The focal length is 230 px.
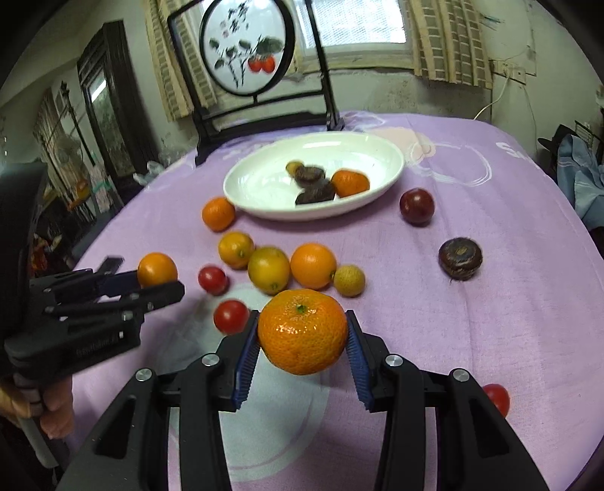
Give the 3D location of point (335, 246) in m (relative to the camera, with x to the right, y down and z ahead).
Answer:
(0.032, -0.011, 0.230)

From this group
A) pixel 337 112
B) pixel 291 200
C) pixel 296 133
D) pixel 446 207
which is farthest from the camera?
pixel 296 133

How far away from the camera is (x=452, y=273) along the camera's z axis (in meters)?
0.169

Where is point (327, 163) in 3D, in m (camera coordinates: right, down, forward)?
(0.038, -0.149, 0.348)

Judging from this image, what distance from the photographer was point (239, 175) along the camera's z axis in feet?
1.133

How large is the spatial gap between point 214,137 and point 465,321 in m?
0.656

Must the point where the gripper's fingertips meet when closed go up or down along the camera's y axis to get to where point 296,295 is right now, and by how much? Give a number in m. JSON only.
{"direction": "up", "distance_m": 0.019}

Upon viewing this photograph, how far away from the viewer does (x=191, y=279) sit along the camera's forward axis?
9.37 inches

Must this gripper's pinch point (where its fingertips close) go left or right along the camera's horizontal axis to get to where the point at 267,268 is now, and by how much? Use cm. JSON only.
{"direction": "left", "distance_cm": 3.1}

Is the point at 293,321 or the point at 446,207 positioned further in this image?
the point at 446,207

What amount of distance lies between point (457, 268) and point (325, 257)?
4.49 inches

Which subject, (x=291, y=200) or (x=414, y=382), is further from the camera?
(x=291, y=200)

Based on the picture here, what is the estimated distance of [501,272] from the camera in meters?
0.158

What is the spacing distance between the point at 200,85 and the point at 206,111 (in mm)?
681

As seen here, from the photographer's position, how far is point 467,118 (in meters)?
0.733

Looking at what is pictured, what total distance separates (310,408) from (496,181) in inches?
14.41

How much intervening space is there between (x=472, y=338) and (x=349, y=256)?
13.4 centimetres

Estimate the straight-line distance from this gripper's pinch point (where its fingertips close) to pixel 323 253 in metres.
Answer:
0.070

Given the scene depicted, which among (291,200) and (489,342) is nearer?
(489,342)

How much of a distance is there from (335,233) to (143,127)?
1690mm

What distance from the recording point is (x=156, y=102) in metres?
1.059

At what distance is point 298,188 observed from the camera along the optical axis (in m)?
0.310

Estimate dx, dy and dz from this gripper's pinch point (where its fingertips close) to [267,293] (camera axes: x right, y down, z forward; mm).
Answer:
(-33, -5, 76)

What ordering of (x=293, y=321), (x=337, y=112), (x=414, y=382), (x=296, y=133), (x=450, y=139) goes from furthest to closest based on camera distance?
(x=296, y=133) → (x=337, y=112) → (x=450, y=139) → (x=293, y=321) → (x=414, y=382)

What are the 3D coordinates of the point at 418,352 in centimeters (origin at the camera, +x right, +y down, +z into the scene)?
(8.2, 6.7, 14.1)

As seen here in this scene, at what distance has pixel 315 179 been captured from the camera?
0.960ft

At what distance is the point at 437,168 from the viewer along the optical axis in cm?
28.1
